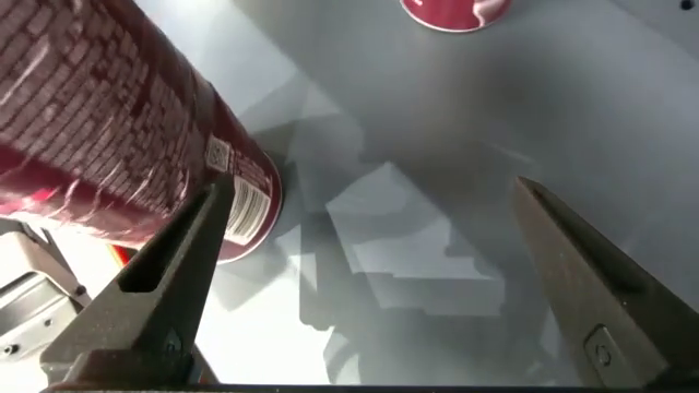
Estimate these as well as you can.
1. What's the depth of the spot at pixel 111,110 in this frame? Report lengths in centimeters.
Approximately 8.0 cm.
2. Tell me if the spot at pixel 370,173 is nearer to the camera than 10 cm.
No.
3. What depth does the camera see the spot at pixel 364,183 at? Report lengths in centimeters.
Approximately 19.4 cm.
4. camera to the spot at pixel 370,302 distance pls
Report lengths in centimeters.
Approximately 17.6 cm.
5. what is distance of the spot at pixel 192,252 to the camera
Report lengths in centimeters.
Approximately 8.8 cm.
